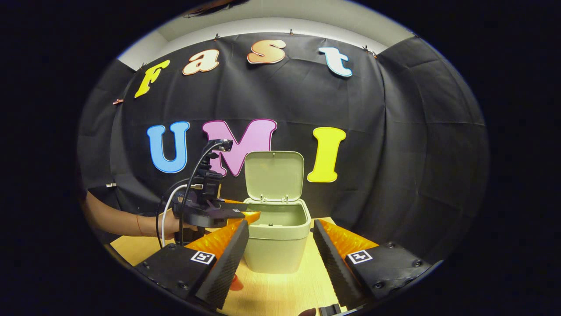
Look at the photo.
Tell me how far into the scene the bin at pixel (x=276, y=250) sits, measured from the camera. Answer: 29.5 cm
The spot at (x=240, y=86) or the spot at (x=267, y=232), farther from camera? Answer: The spot at (x=240, y=86)
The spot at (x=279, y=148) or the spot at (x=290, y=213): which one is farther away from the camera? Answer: The spot at (x=279, y=148)
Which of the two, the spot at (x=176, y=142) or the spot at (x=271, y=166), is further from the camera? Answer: The spot at (x=176, y=142)
